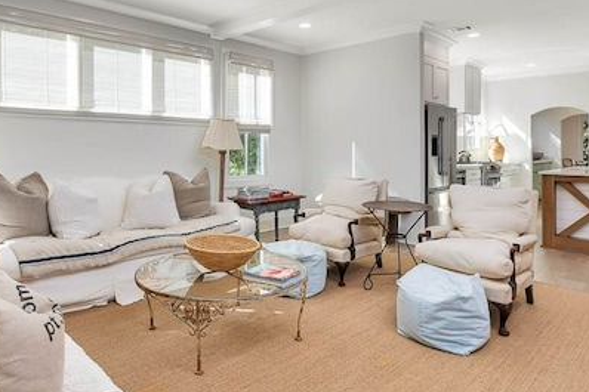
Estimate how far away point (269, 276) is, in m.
2.760
